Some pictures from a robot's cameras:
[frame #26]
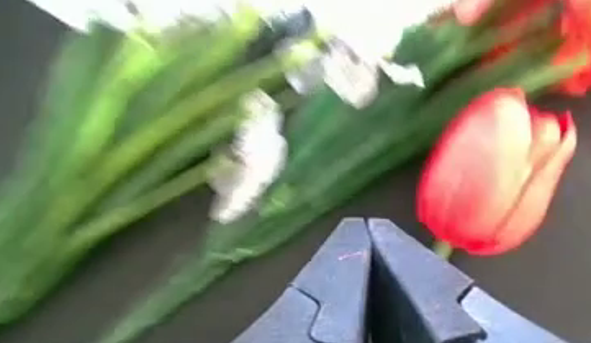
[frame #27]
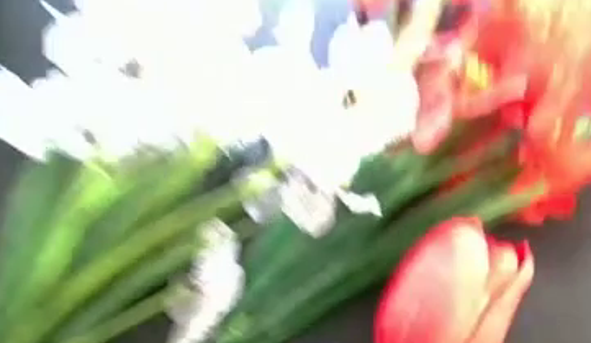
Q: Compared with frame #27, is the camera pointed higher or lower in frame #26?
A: Lower
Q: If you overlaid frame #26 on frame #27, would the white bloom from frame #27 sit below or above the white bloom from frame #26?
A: Below
